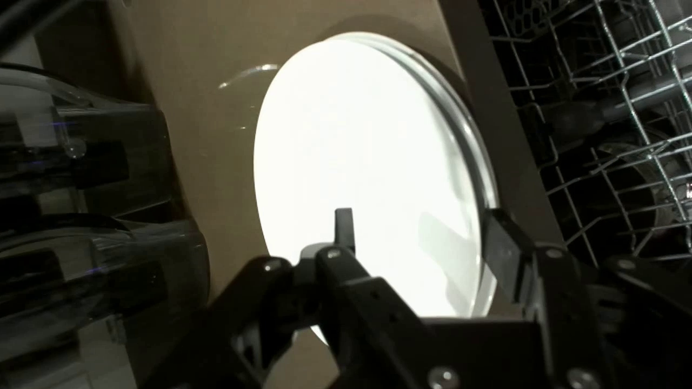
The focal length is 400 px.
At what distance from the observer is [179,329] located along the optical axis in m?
0.59

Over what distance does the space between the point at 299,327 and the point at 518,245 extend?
0.08 meters

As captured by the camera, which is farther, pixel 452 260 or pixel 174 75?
pixel 174 75

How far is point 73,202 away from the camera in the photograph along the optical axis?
20.80 inches

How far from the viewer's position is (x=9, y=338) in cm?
41.2

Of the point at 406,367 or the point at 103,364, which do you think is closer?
the point at 406,367

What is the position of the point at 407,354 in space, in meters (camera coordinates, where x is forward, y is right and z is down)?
(0.074, 0.011, 0.030)

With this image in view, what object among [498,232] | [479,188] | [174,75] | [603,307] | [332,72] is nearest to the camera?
[603,307]

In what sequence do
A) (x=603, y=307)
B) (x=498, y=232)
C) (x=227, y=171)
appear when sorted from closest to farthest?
1. (x=603, y=307)
2. (x=498, y=232)
3. (x=227, y=171)

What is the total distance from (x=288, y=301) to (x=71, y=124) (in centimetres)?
52.5

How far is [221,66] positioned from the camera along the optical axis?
397 millimetres

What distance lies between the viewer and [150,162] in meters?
0.56

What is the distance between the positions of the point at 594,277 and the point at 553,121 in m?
0.32

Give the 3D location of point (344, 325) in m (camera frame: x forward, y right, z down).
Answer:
(0.099, -0.001, 0.032)

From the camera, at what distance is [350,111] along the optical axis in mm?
217

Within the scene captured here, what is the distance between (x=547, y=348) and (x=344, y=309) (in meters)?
0.04

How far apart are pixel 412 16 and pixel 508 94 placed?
2.67 inches

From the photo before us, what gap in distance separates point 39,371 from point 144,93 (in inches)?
15.16

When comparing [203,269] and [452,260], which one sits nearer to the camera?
[452,260]

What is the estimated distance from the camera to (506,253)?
0.478 feet

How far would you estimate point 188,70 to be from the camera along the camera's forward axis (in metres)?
0.46

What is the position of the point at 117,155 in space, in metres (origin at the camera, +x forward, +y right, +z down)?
(0.539, -0.314, -0.055)

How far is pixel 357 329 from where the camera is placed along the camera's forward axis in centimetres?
9.0
